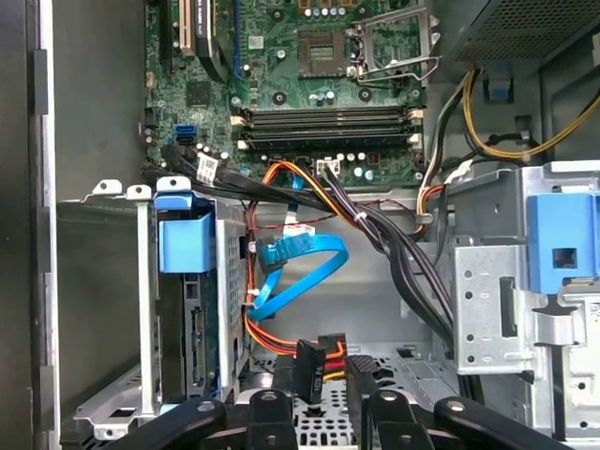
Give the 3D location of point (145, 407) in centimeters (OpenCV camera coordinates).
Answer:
(-7.7, 9.0, 18.7)

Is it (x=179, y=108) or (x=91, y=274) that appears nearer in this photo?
(x=91, y=274)

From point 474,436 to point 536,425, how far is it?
107mm

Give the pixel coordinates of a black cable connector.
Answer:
(309, 368)

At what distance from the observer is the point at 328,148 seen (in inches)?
12.44

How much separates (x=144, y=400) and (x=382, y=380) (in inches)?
6.71

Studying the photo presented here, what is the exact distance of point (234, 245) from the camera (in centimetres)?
22.6

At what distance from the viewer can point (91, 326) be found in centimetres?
23.8

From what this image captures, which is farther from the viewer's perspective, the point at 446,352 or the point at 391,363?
the point at 391,363

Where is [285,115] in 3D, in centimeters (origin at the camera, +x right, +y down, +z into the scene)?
(-1.1, -9.7, 31.8)

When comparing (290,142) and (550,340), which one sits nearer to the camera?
(550,340)

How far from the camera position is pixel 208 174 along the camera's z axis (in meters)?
0.258

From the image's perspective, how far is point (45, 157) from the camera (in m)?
0.178

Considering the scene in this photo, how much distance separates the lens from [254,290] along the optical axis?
266 mm

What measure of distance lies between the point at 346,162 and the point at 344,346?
169 mm

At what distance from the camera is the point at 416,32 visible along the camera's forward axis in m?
0.320

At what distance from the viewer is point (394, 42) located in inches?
12.68

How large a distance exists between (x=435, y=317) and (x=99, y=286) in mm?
218
